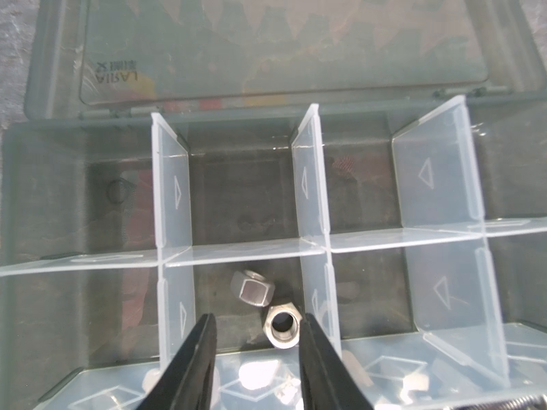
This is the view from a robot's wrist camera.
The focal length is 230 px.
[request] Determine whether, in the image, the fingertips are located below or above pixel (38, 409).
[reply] above
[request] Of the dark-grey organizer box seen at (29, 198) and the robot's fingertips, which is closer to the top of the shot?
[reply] the dark-grey organizer box seen at (29, 198)
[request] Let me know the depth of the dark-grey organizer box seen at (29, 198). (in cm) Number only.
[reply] 11.6
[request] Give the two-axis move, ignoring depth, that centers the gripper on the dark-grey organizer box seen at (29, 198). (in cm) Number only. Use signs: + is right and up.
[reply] -11.4, +3.5
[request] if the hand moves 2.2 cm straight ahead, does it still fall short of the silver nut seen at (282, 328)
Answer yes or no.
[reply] yes
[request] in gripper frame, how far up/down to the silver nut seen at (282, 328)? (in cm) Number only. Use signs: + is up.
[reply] -4.4
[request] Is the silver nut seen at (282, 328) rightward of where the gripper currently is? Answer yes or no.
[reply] yes
